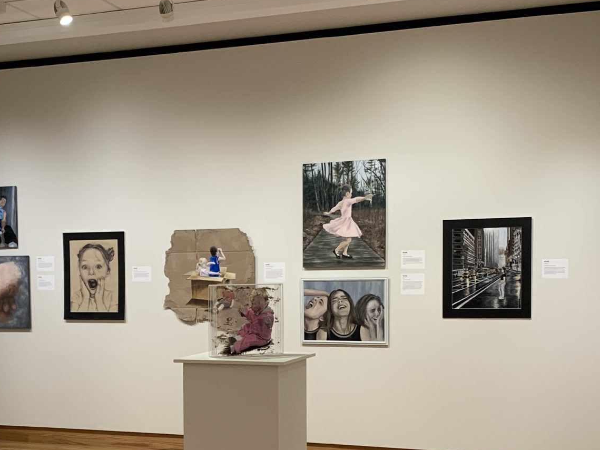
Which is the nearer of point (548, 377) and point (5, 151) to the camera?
point (548, 377)

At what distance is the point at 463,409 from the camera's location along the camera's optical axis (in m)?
8.73

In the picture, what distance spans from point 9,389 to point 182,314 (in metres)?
2.15

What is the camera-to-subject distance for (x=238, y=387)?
648cm

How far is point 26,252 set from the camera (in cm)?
1026

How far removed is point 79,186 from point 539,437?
196 inches

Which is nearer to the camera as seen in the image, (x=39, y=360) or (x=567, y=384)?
(x=567, y=384)

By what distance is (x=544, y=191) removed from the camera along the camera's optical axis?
863 cm

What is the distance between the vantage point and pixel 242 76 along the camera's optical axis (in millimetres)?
9543

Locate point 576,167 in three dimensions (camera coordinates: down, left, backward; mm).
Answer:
(-445, -2225, -8568)

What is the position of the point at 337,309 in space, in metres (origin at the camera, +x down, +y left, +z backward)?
(0.76, -0.33, -9.11)

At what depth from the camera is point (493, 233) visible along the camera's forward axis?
28.6 ft

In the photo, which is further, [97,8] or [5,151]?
[5,151]

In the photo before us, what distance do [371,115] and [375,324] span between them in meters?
1.83

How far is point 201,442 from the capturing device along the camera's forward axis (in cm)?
656

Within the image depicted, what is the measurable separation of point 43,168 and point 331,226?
312cm

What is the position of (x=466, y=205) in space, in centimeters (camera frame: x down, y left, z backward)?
(-15, -140, -881)

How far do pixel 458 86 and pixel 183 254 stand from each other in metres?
2.92

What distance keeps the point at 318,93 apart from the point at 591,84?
7.50ft

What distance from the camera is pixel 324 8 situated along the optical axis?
8597mm

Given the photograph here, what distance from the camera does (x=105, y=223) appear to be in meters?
9.97
